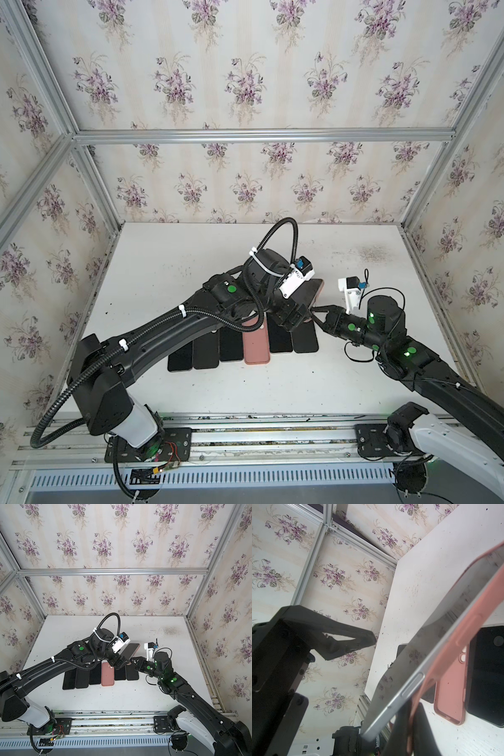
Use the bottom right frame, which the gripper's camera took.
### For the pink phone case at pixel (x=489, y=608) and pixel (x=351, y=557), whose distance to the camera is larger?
pixel (x=351, y=557)

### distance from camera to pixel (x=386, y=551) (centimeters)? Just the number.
83.6

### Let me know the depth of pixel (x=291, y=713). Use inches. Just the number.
5.7

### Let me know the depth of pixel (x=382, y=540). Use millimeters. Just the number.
773

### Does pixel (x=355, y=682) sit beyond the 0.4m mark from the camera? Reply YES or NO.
YES.

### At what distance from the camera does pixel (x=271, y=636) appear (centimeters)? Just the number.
13.8

